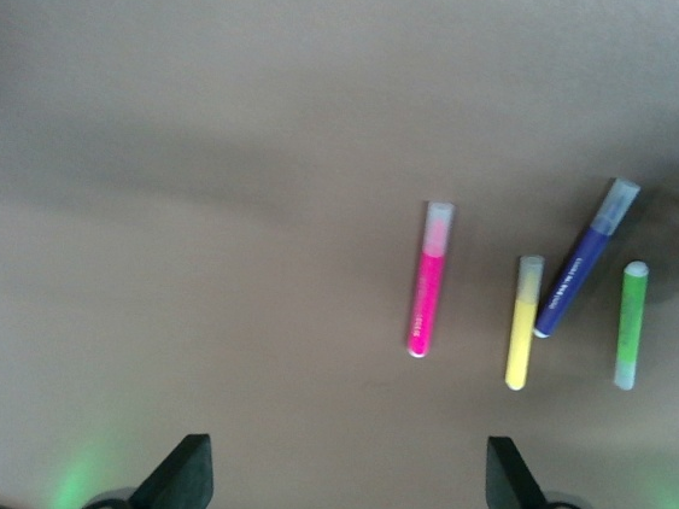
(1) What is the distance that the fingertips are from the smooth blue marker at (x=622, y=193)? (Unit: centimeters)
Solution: 25.0
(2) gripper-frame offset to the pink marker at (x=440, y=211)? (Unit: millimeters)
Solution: right: 51, up: 100, forward: 152
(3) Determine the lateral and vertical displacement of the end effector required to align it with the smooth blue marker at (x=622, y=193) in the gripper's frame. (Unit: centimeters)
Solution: right: 16.9, up: 11.1
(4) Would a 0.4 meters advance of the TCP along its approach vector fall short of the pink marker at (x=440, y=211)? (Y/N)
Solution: N.
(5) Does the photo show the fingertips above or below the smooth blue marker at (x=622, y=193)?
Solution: Below.
